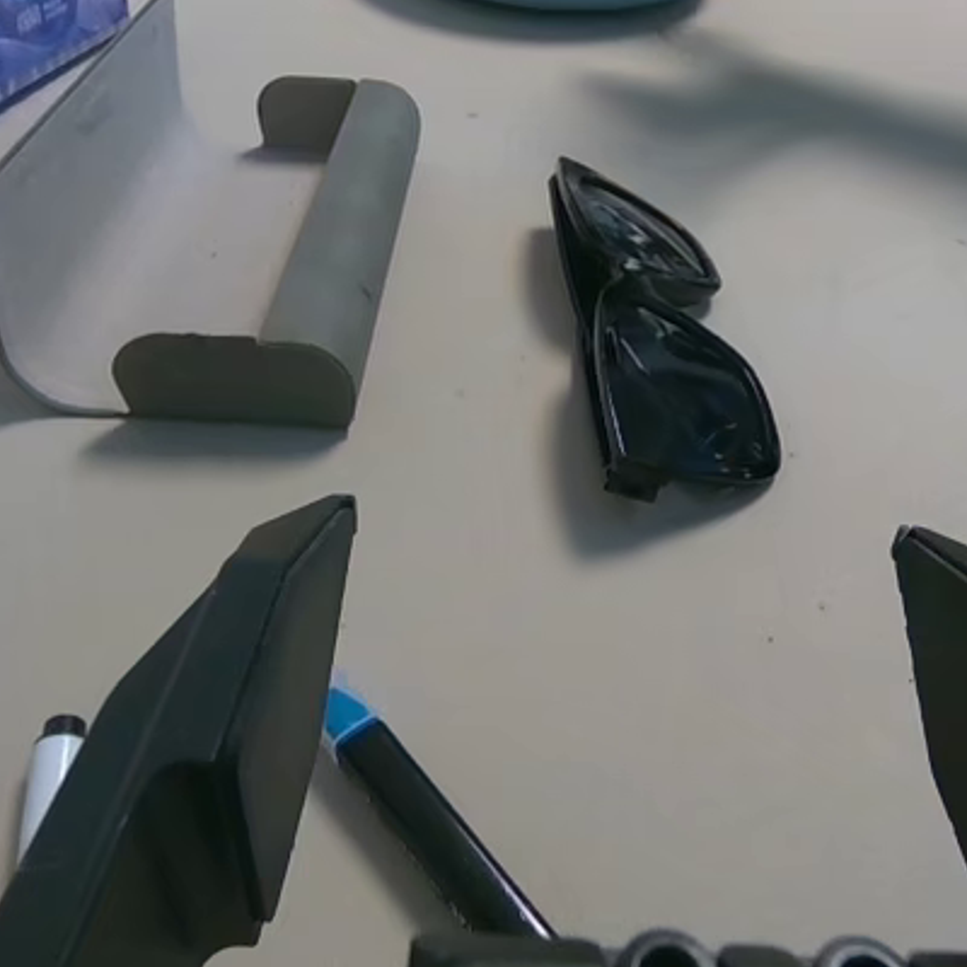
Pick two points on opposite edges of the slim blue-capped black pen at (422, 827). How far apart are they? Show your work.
Physical size ≈ 1.1 cm
Endpoints: (404, 843), (451, 804)
Size in pixels = √((451 − 404)² + (843 − 804)²) = 61 px
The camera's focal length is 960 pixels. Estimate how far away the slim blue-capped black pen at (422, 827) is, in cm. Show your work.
Depth = focal length × physical size / size in pixels = 960 × 1.1 / 61 = 17.3 cm
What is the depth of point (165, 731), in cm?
8.2
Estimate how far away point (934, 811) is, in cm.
18.7
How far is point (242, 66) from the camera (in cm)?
41.2
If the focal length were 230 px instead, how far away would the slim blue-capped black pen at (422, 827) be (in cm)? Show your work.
Depth = focal length × physical size / size in pixels = 230 × 1.1 / 61 = 4.1 cm
